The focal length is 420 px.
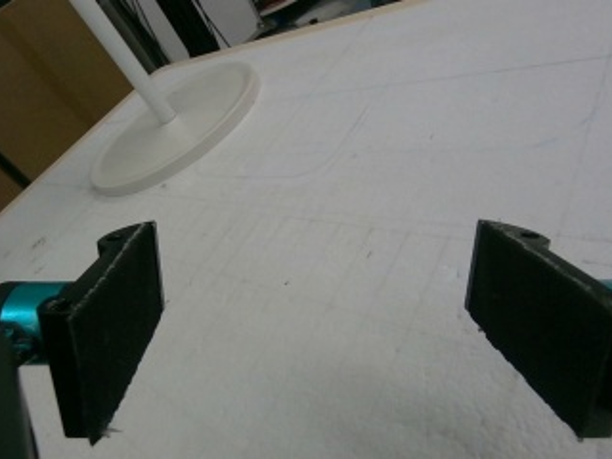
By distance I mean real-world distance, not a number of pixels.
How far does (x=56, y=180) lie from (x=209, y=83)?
0.244 metres

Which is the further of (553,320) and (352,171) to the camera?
(352,171)

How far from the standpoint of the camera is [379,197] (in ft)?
0.751

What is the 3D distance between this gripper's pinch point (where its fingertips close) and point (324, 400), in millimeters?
79

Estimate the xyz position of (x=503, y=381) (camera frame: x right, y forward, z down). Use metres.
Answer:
(0.065, 0.142, 0.050)

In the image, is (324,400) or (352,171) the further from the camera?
(352,171)

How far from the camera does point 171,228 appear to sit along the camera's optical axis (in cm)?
30.3

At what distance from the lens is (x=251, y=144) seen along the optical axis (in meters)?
0.340

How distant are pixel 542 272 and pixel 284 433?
0.392 ft

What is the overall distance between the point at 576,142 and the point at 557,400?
16.0 centimetres

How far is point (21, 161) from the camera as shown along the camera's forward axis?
5.411ft

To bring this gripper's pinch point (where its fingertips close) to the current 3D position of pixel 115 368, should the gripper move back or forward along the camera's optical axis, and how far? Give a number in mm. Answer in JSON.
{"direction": "back", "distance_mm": 38}

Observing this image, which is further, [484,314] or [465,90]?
[465,90]

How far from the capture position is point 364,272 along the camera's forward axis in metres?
0.198

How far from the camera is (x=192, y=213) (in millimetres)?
304

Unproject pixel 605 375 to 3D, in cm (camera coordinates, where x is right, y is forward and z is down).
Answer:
(4.6, 6.7, 2.2)

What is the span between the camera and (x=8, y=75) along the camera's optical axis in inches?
61.56

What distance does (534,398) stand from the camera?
0.445 feet

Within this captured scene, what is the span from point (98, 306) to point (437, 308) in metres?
0.135

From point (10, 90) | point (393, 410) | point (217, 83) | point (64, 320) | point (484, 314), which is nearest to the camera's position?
point (64, 320)

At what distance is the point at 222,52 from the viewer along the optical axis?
1.877 feet

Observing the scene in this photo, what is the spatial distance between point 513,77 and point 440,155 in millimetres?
71

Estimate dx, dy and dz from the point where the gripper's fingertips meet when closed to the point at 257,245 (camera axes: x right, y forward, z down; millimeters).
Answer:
(-28, 133, 3)

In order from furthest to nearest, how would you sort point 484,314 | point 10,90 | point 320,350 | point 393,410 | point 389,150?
point 10,90 > point 389,150 > point 320,350 > point 393,410 > point 484,314

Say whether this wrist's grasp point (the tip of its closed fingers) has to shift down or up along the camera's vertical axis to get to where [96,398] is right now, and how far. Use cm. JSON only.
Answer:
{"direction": "down", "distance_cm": 2.2}

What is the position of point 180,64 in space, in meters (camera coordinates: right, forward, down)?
(-0.199, 0.642, -0.263)

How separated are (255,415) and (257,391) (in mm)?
11
